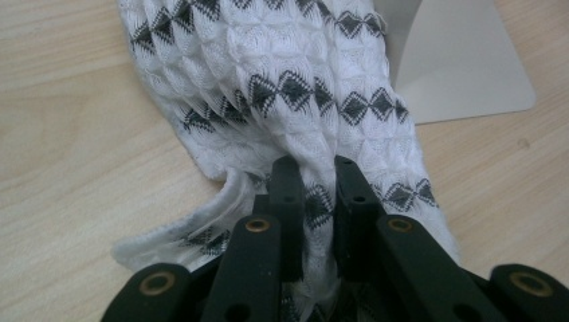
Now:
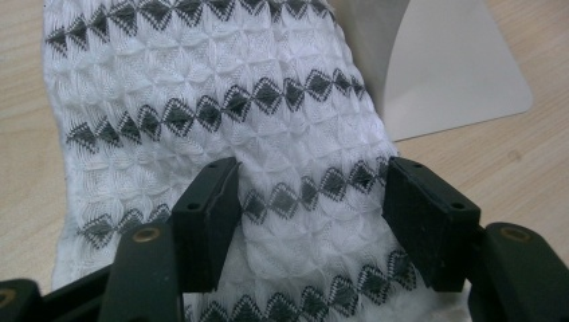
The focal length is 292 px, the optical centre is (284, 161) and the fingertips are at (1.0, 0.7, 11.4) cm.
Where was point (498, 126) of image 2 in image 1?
[507, 117]
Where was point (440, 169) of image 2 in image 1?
[455, 152]
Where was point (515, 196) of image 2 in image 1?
[524, 180]
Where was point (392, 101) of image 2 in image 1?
[404, 86]
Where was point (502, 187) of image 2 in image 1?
[512, 171]
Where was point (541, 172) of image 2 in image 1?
[548, 159]
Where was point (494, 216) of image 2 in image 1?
[504, 198]
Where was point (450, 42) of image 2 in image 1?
[460, 37]
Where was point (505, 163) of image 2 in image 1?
[515, 149]
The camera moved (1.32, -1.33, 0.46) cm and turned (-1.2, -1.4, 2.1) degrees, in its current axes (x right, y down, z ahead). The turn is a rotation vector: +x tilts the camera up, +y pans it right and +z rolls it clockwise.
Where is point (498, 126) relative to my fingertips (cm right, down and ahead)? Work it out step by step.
Match in image 1: (507, 117)
Lens distortion: small
Without the rotation = (507, 117) rotated by (1.2, 1.4, -2.1) degrees = (517, 101)
Disparity in y = 101 − 126 = -25 px
Pixels from centre = 101 − 161 = -60 px
Depth = (focal length × move down − pixels from centre × move ahead) ÷ disparity = (292 × (-1.33) − (-60) × 0.46) ÷ (-25) = (-388.36 − (-27.6)) ÷ (-25) = -360.76 ÷ (-25) = 14.4 cm
Right of the camera = (x − centre x) × depth ÷ focal length = (498 − 284) × 14.4 ÷ 292 = 10.6 cm
Down from the camera = (y − centre y) × depth ÷ focal length = (126 − 161) × 14.4 ÷ 292 = -1.7 cm
From the fingertips = (right, down, depth) − fingertips = (10.6, -1.7, 14.4) − (1.0, 0.7, 11.4) = (9.6, -2.4, 3.0) cm
Is that point where the fingertips would close? no
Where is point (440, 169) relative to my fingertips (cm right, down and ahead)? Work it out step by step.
Match in image 1: (455, 152)
Lens distortion: small
Without the rotation = (455, 152) rotated by (1.2, 1.4, -2.1) degrees = (464, 139)
Disparity in y = 139 − 169 = -30 px
Pixels from centre = 139 − 161 = -22 px
Depth = (focal length × move down − pixels from centre × move ahead) ÷ disparity = (292 × (-1.33) − (-22) × 0.46) ÷ (-30) = (-388.36 − (-10.12)) ÷ (-30) = -378.24 ÷ (-30) = 12.6 cm
Right of the camera = (x − centre x) × depth ÷ focal length = (440 − 284) × 12.6 ÷ 292 = 6.7 cm
Down from the camera = (y − centre y) × depth ÷ focal length = (169 − 161) × 12.6 ÷ 292 = 0.3 cm
From the fingertips = (right, down, depth) − fingertips = (6.7, 0.3, 12.6) − (1.0, 0.7, 11.4) = (5.7, -0.4, 1.2) cm
Is that point where the fingertips would close? no
